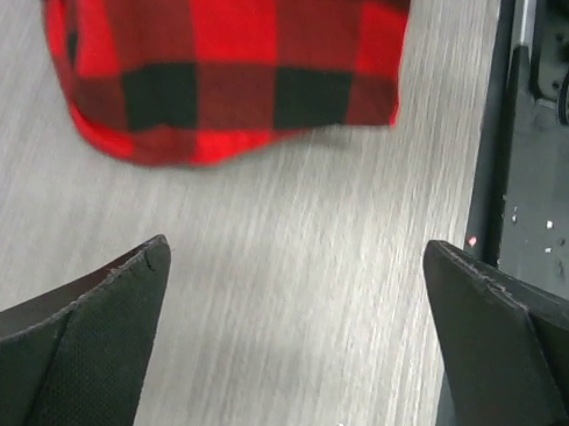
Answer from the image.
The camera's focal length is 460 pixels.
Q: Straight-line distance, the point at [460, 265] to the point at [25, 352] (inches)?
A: 3.8
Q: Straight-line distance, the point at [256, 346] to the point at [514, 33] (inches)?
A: 11.6
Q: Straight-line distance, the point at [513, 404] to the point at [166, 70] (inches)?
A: 9.6
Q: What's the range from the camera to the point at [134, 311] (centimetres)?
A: 12.0
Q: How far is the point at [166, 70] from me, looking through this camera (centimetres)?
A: 26.7
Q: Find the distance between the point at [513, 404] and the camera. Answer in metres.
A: 0.089
